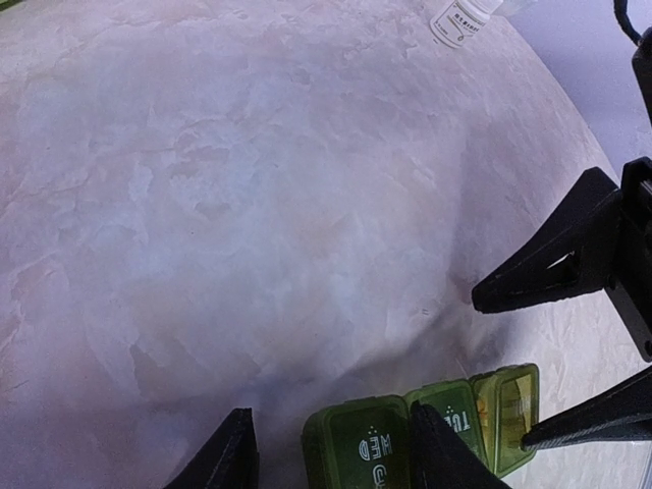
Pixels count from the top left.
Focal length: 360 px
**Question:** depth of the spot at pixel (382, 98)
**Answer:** The distance between the lens and the spot at pixel (382, 98) is 0.180 m.

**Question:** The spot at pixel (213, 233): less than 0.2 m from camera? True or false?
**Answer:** true

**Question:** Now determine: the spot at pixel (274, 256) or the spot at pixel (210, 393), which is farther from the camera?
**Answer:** Of the spot at pixel (274, 256) and the spot at pixel (210, 393), the one sitting further away is the spot at pixel (274, 256).

